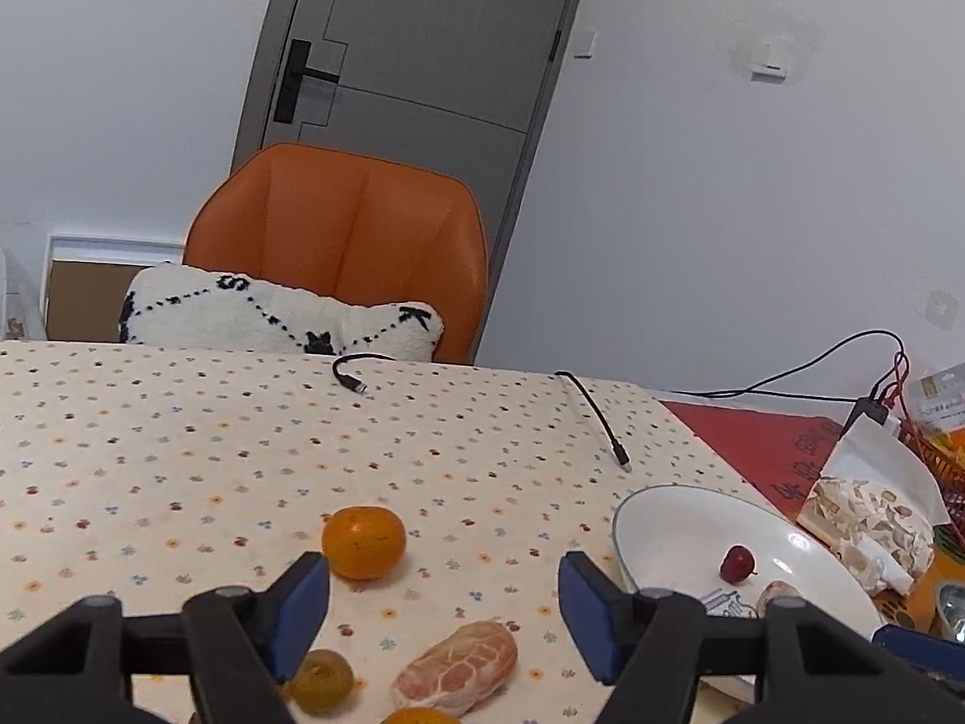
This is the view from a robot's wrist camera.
Would you mind estimating how wide the large orange at x=364, y=539 is, in centimeters? Number only. 4.3
Depth of the dark red fruit at x=739, y=562 from the viewer, in centimeters? Number only. 37.7
Report the depth value at the white plate at x=675, y=536. (Unit: centimeters) Number only. 39.9
what depth is the large orange at x=364, y=539 at
(Unit: centimeters) Number only. 29.6
